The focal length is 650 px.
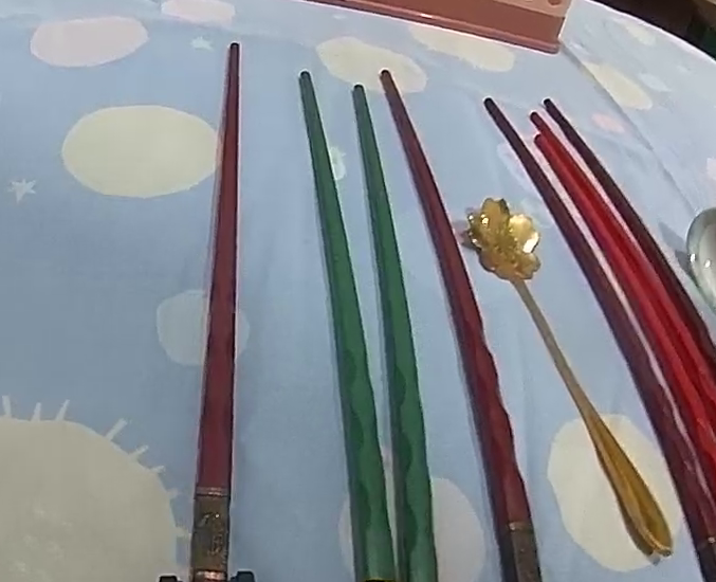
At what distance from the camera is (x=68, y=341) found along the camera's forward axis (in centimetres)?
14.7

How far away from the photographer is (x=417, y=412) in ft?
0.517

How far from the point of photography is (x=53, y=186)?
7.25 inches

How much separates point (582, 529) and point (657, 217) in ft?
0.541

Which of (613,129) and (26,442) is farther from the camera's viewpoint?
(613,129)

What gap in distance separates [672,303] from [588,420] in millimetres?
81

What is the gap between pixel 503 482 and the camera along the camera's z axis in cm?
15.0

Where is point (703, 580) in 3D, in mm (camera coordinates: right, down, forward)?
(100, 70, 148)

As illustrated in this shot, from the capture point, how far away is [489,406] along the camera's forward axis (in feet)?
0.535

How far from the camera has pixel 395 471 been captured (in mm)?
146

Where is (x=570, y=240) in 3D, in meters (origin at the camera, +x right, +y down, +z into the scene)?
(0.077, -0.020, 0.227)

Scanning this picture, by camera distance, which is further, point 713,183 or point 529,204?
point 713,183

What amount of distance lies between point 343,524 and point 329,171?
12.1 cm

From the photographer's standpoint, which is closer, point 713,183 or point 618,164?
point 618,164

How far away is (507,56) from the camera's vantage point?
0.343m

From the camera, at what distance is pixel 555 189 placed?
250mm

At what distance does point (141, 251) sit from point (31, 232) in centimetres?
3.4

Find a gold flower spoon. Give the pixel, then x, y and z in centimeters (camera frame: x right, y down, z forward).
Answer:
[566, 374], at (6.2, 2.2, 18.3)

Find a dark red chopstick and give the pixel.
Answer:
(219, 331)
